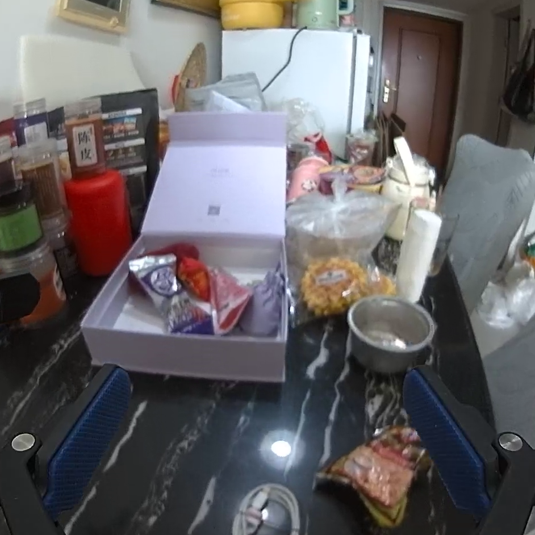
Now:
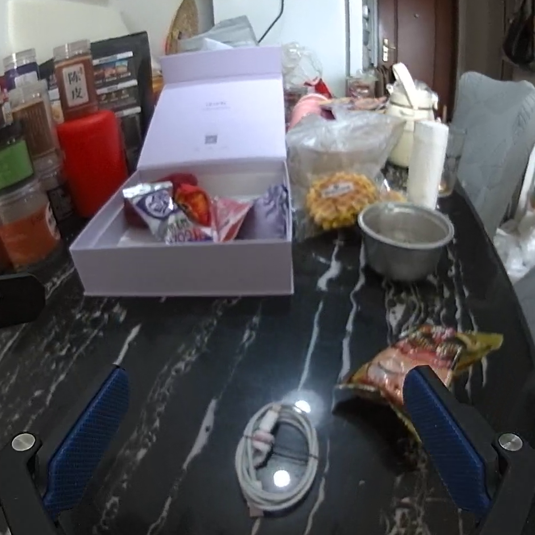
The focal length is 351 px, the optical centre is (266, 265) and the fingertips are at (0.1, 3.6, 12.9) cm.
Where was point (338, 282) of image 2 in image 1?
[325, 370]
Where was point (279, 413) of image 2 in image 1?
[268, 493]
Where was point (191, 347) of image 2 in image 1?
[193, 427]
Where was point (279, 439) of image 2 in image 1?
[267, 515]
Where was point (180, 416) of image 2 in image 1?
[185, 490]
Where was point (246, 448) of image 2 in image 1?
[241, 522]
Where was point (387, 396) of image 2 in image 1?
[358, 487]
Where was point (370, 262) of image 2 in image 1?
[355, 352]
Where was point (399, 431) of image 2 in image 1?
[365, 513]
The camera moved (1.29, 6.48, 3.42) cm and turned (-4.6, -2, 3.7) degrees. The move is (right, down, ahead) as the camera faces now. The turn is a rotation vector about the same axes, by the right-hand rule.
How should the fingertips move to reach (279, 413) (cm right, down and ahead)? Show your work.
Same point in image 1: (268, 493)
Lens distortion: too large to triangulate
Depth by eye ≈ 22.1 cm
Right of the camera ≈ 0.8 cm
Down from the camera ≈ 9.9 cm
From the fingertips = (right, down, depth) − fingertips = (0.8, 9.9, 22.1) − (0.1, 3.6, 12.9) = (0.7, 6.3, 9.2) cm
Would closing now pinch that exact spot? no
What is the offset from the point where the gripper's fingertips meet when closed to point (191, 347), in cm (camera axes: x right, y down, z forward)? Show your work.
Same point in image 1: (193, 427)
Lens distortion: too large to triangulate
Depth by eye ≈ 28.1 cm
Right of the camera ≈ -6.2 cm
Down from the camera ≈ 6.7 cm
From the fingertips = (right, down, depth) − fingertips = (-6.2, 6.7, 28.1) − (0.1, 3.6, 12.9) = (-6.3, 3.1, 15.2) cm
Would closing now pinch that exact spot? no
